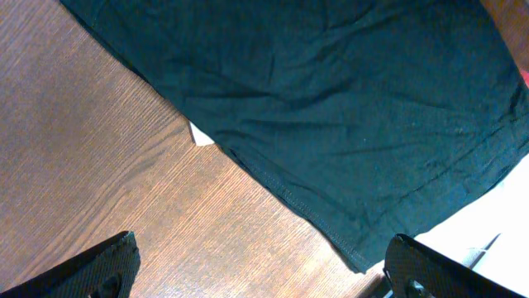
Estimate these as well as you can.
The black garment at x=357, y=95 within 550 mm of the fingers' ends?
yes
